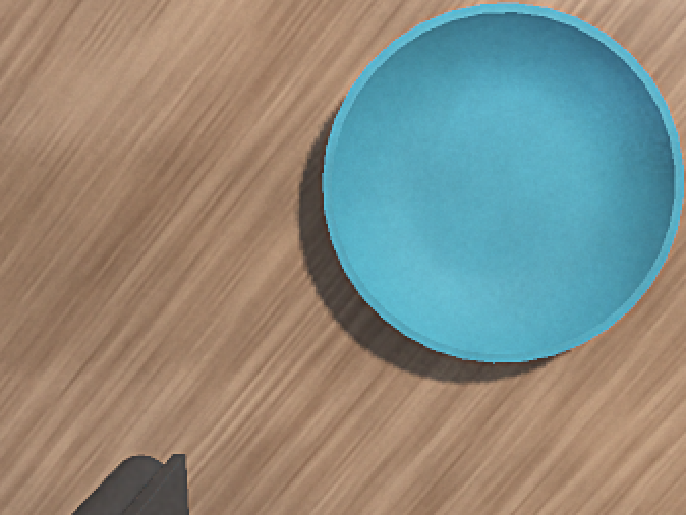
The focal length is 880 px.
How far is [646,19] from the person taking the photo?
11.67 inches

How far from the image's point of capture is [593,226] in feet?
1.007

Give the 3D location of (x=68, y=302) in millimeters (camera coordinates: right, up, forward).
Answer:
(-99, -16, 339)

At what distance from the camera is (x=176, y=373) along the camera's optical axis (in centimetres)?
34.0

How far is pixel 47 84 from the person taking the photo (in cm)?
32.4

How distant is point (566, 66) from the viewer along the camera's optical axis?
29.3 centimetres

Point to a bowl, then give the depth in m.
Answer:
(503,182), 0.309 m

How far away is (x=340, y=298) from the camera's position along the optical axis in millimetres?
327

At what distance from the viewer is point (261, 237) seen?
0.326m

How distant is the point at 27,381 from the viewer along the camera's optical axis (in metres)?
0.346
